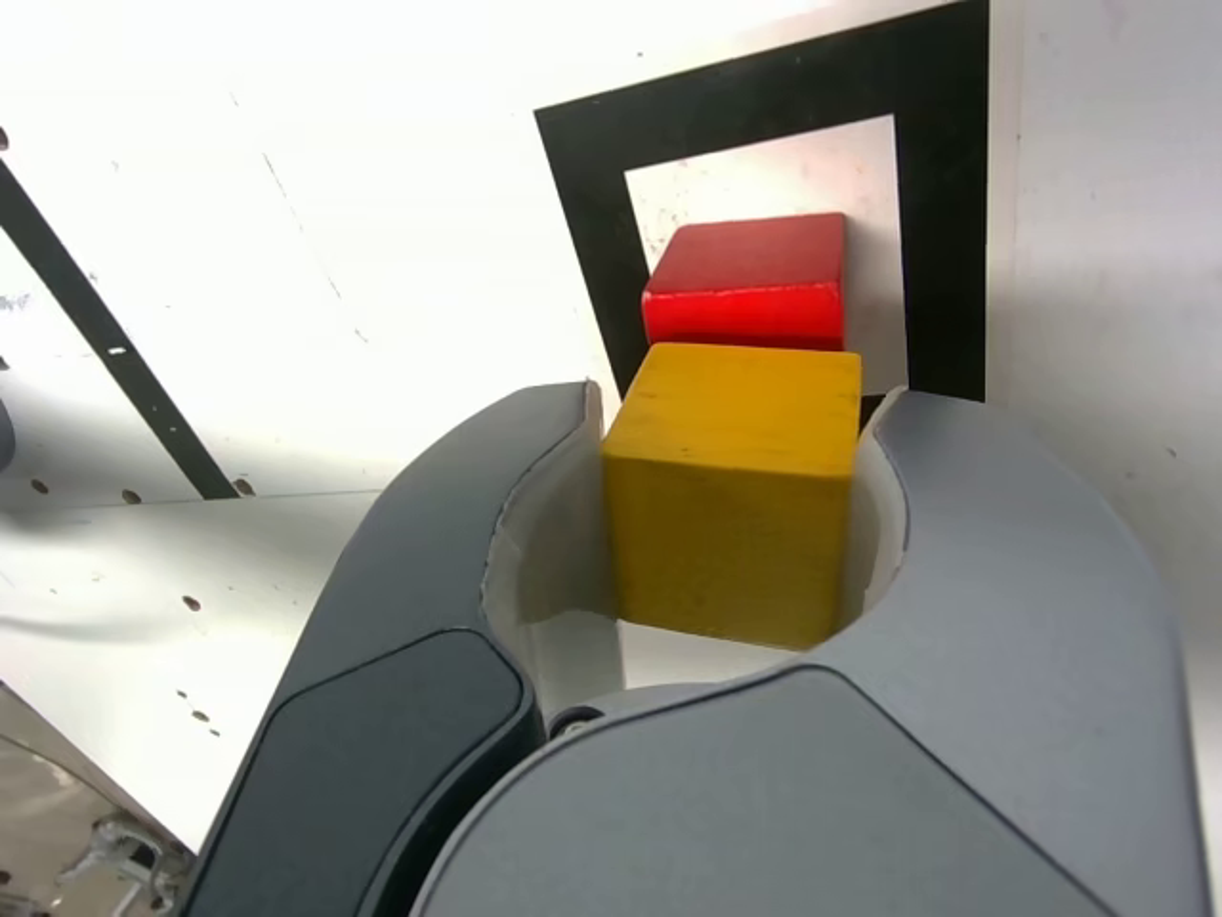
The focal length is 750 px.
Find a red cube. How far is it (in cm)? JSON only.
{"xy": [747, 289], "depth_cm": 14.9}
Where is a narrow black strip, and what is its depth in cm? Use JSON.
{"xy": [96, 325], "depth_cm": 25.8}
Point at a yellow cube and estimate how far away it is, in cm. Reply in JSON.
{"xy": [732, 490], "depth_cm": 11.4}
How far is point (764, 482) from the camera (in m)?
0.11
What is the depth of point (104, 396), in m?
0.28
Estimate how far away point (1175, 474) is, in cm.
19.1
